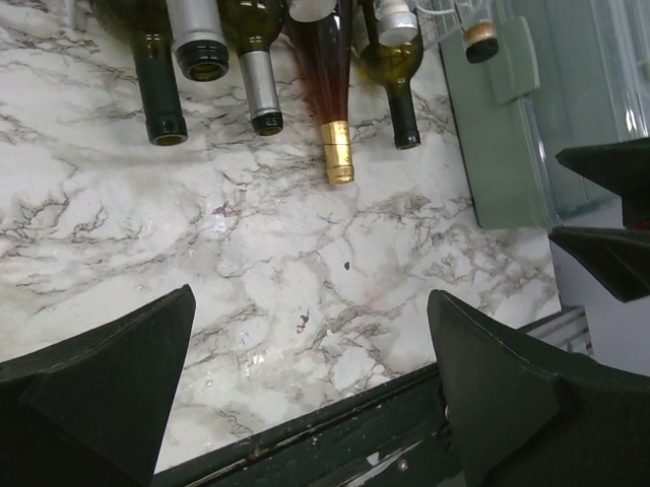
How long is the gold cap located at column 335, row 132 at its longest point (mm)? Approximately 63 millimetres
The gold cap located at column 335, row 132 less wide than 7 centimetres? Yes
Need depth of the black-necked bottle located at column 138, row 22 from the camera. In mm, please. Approximately 291 millimetres
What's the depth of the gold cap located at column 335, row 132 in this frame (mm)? Approximately 413 millimetres
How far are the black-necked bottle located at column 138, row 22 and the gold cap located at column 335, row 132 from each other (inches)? Approximately 7.8 inches
